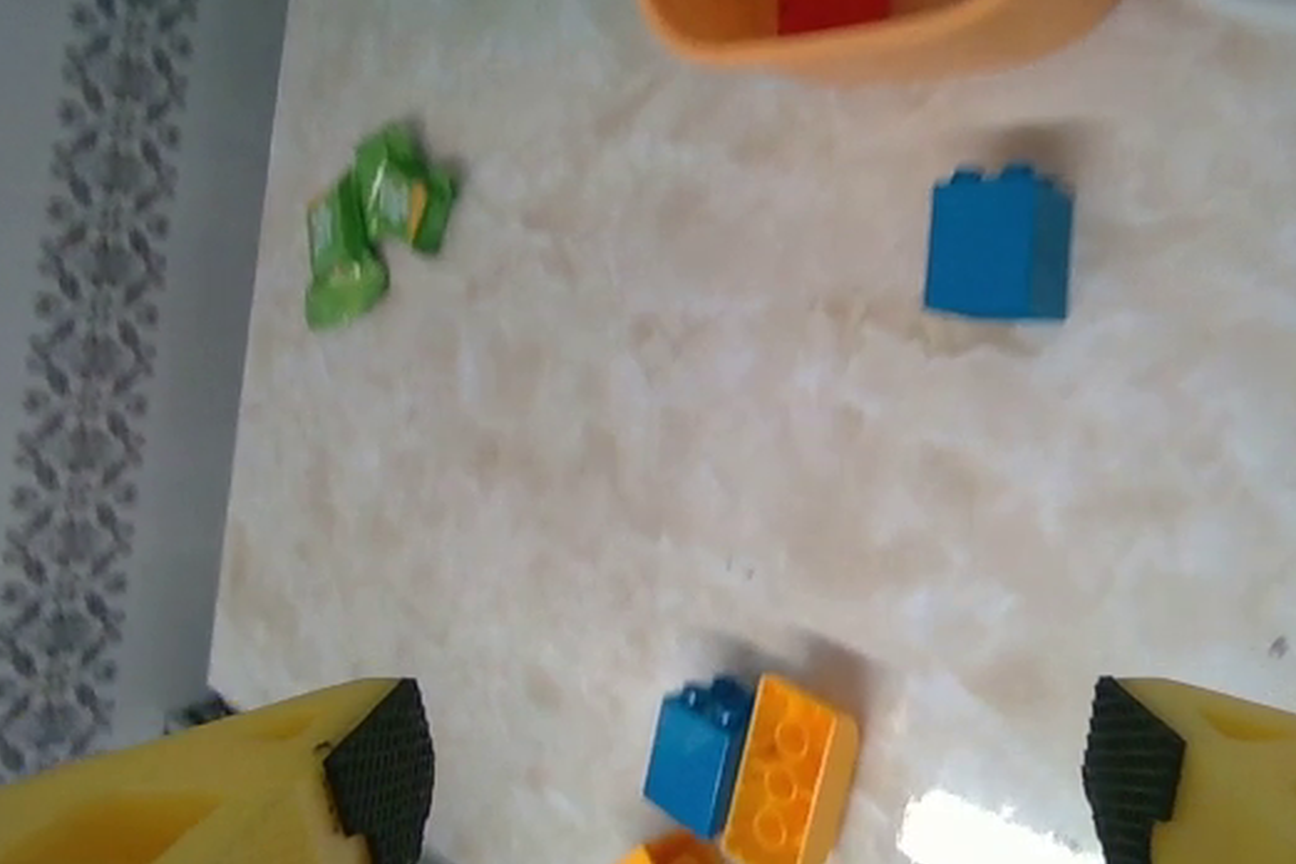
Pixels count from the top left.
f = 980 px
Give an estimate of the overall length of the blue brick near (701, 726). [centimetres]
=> 4.8 cm.
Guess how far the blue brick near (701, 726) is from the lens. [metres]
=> 0.328 m.
